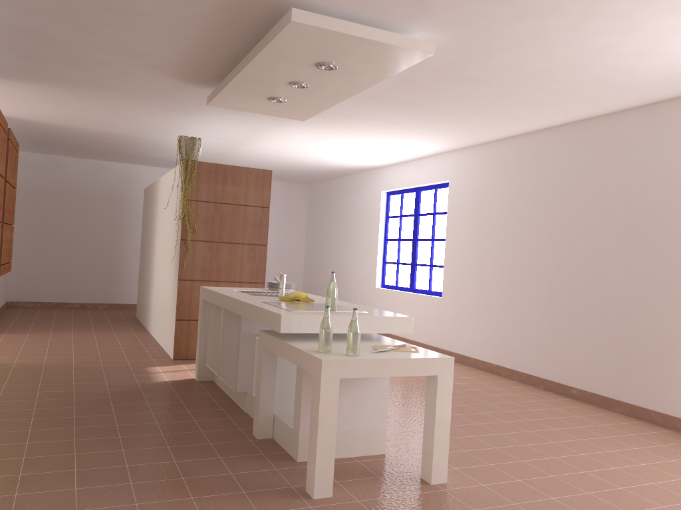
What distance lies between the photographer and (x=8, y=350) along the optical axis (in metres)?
5.80

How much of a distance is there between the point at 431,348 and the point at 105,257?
231 inches

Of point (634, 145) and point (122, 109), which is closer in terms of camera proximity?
point (634, 145)

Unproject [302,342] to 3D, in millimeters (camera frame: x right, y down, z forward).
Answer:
(-204, 478, 3198)

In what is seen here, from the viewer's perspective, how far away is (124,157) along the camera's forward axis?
30.8 ft

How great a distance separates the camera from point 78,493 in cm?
262

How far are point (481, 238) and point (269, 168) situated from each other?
4243 mm

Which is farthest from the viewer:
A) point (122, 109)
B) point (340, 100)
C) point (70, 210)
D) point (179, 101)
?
point (70, 210)

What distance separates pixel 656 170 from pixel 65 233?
8.66m

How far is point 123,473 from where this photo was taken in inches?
113

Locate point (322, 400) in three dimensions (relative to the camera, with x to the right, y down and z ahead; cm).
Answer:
(-8, 67, 272)

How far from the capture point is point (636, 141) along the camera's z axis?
15.8 ft

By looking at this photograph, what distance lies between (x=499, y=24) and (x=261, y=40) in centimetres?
142

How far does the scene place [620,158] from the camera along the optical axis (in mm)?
4940

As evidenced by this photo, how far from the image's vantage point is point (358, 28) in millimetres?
3286

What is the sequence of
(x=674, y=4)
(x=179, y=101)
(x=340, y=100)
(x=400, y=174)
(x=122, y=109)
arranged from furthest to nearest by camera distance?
(x=400, y=174) → (x=122, y=109) → (x=179, y=101) → (x=340, y=100) → (x=674, y=4)

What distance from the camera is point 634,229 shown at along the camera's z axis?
4771 millimetres

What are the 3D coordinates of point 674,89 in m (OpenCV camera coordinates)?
(2.44, -1.21, 4.31)

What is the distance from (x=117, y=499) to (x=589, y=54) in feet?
11.9

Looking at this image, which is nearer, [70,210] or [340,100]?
[340,100]

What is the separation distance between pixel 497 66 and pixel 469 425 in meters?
2.50

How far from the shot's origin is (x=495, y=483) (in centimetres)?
305

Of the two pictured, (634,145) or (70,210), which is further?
(70,210)
